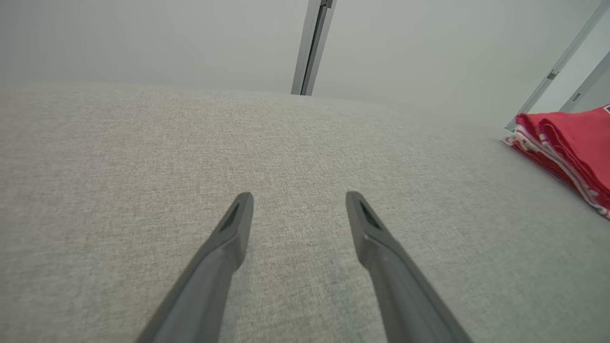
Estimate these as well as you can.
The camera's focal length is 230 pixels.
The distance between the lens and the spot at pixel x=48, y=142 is one hundred fifty millimetres.
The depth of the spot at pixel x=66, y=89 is two hundred twenty-two millimetres.
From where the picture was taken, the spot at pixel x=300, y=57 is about five hundred sixty millimetres away.
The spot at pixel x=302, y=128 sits two hundred thirty-eight millimetres from the camera.
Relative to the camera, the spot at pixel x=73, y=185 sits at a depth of one hundred twenty-seven millimetres.
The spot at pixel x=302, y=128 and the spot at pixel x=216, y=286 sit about one hundred eighty-seven millimetres from each other.
